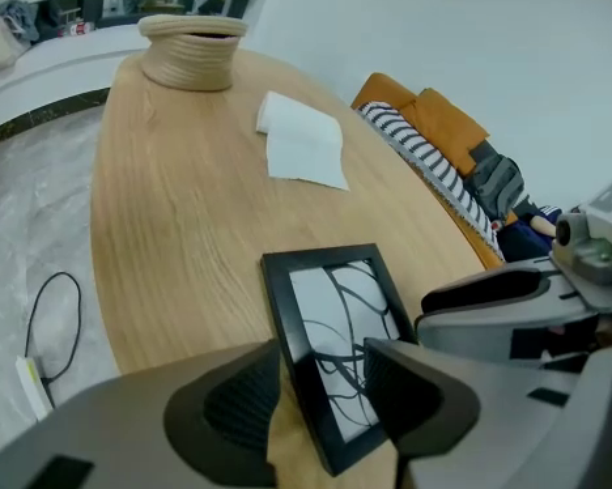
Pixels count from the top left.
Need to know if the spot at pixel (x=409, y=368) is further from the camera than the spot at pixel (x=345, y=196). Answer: Nope.
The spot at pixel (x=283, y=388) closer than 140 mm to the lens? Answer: Yep.
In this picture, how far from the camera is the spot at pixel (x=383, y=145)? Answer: Around 372 mm.
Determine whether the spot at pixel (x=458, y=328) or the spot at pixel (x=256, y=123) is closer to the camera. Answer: The spot at pixel (x=458, y=328).
